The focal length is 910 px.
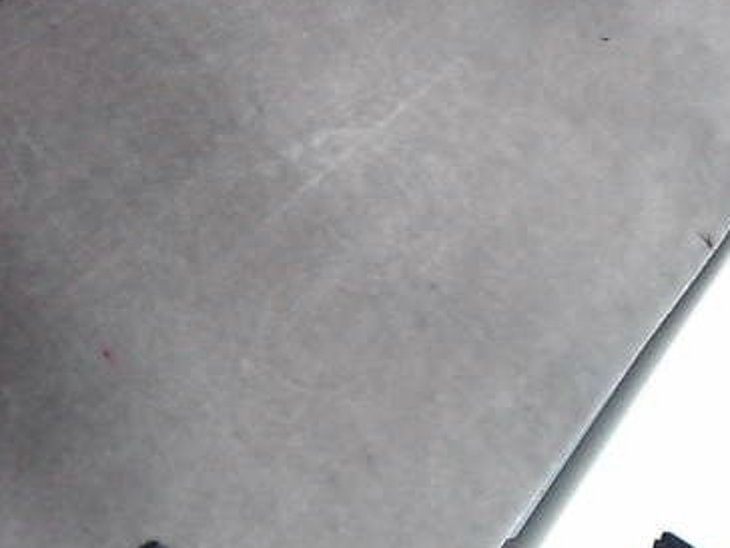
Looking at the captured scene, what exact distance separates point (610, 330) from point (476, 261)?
0.227 ft

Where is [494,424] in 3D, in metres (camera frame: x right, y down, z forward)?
(0.050, 0.058, 0.344)

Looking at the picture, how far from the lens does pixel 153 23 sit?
1.108 feet

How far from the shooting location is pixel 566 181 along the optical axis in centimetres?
39.9

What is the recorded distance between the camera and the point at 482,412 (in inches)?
13.51

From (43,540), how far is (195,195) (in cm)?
12.4

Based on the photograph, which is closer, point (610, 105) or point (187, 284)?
point (187, 284)

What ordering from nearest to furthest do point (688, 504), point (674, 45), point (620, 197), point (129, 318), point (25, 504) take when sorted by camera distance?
1. point (25, 504)
2. point (129, 318)
3. point (688, 504)
4. point (620, 197)
5. point (674, 45)

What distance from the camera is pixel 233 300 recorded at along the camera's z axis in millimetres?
316

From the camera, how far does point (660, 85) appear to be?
1.458 feet

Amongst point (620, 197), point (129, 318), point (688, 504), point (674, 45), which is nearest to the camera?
point (129, 318)

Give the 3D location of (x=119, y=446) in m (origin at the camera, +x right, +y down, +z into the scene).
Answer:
(-0.076, 0.054, 0.284)

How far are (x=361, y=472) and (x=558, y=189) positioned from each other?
15.8 centimetres

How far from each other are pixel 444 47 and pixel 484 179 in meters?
0.060

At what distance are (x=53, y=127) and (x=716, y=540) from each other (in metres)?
0.302

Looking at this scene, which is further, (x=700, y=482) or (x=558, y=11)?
(x=558, y=11)

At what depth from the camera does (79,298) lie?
0.294 metres

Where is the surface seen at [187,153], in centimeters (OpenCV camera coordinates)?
(-6.2, -4.2, 32.7)

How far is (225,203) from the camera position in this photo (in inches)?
12.86

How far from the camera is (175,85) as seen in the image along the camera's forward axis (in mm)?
334

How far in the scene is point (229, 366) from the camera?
308 mm

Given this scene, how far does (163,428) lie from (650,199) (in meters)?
0.247

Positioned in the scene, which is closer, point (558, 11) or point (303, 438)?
point (303, 438)
